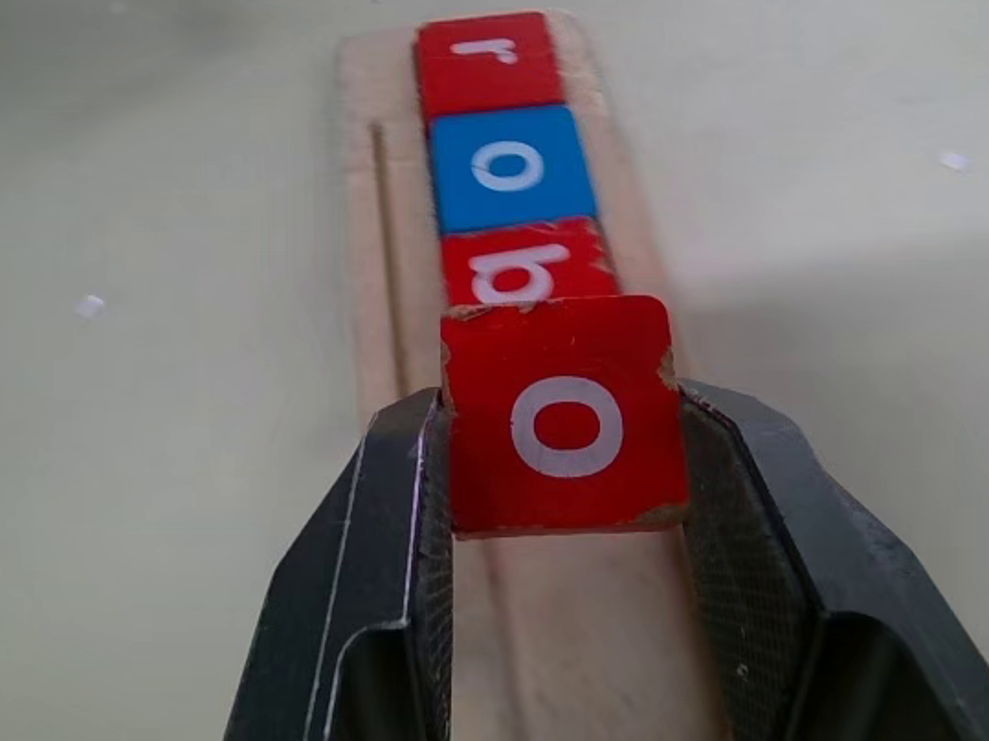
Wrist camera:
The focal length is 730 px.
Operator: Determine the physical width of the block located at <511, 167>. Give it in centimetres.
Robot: 3.1 cm
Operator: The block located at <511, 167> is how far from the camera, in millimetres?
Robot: 146 mm
